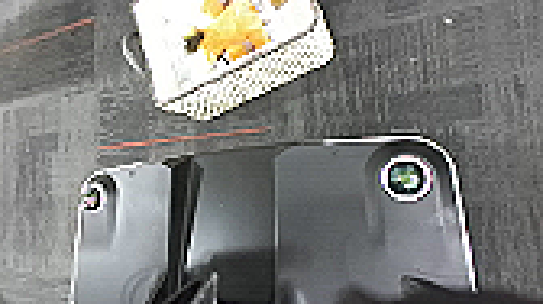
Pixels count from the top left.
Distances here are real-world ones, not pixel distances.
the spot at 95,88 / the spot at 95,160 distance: 0.241 m.
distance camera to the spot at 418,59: 0.598 m.
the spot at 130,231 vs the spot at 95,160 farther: The spot at 95,160.
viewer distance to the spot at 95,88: 0.951 m.
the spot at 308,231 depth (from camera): 0.386 m.
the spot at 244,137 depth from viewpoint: 0.744 m.
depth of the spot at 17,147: 1.102 m.
